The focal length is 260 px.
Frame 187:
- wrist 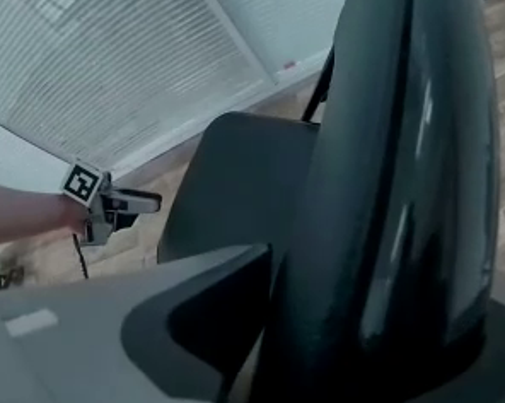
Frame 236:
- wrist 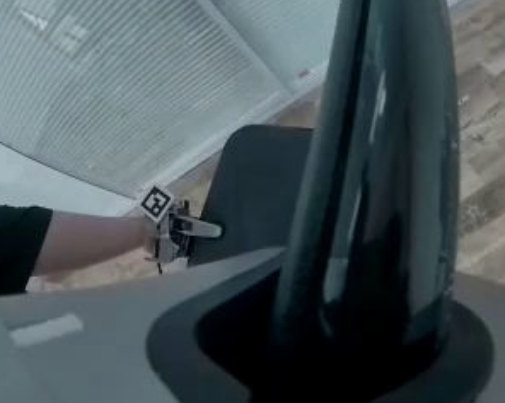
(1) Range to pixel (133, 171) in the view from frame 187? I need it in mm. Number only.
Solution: 1467
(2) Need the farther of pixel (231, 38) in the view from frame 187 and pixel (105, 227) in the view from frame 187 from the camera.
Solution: pixel (231, 38) in the view from frame 187
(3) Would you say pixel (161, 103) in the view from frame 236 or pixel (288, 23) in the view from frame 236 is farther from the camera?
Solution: pixel (161, 103) in the view from frame 236
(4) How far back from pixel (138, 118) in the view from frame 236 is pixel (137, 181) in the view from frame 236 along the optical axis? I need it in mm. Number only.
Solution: 405
